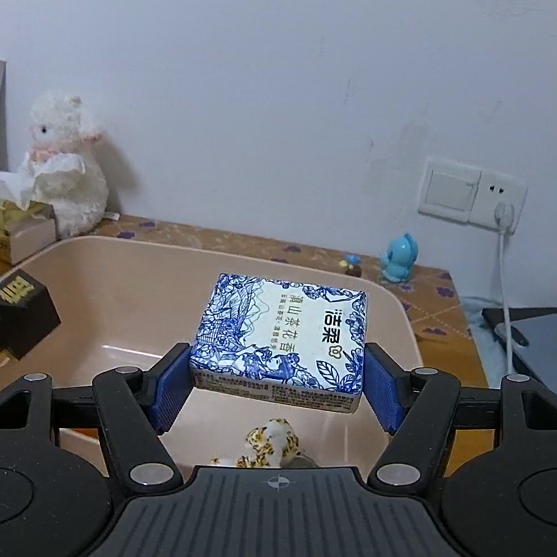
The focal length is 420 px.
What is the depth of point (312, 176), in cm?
64.1
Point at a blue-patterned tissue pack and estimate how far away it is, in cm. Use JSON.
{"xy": [279, 341], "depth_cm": 13.6}
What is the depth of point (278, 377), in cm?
12.7
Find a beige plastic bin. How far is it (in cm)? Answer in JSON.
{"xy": [126, 298], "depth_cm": 37.5}
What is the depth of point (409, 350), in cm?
26.8
